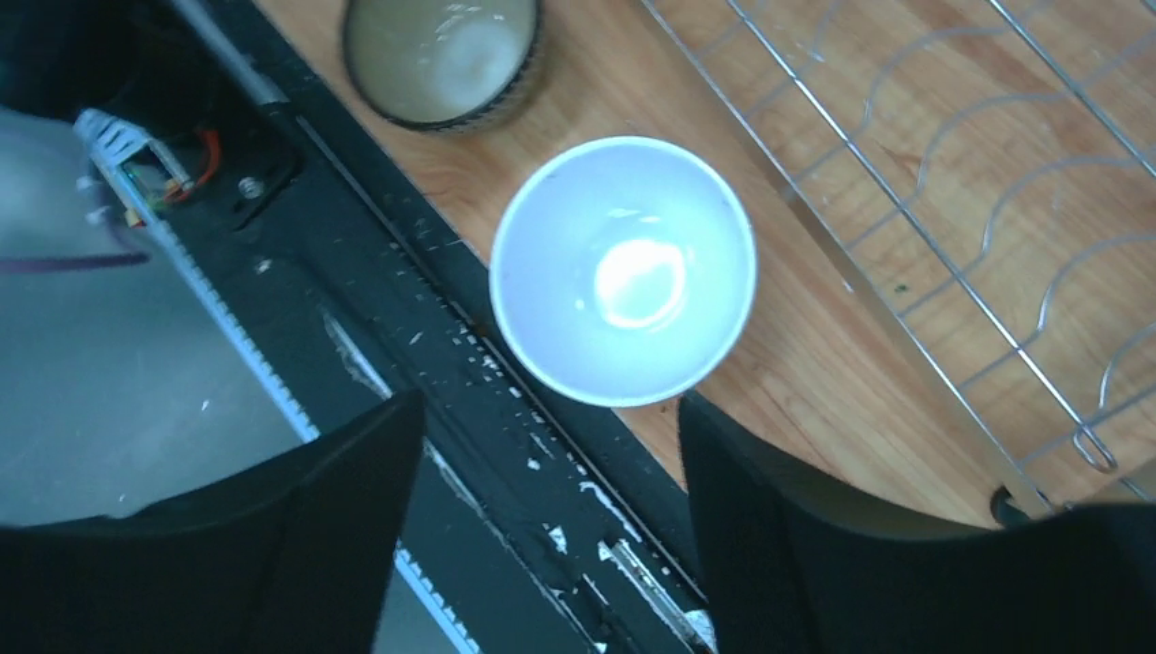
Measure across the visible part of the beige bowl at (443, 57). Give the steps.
Actual size ≈ 10.6 cm
Opposite edges: (346, 66), (540, 66)
Size in pixels = 540 − 346 = 194 px
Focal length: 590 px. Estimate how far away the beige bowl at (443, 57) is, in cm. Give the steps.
Distance from the camera = focal length × actual size / size in pixels = 590 × 10.6 / 194 = 32.2 cm
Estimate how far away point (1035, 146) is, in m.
0.29
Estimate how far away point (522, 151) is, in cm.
34.9
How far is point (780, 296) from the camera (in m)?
0.31
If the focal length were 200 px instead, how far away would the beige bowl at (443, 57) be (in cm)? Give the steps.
Distance from the camera = focal length × actual size / size in pixels = 200 × 10.6 / 194 = 10.9 cm
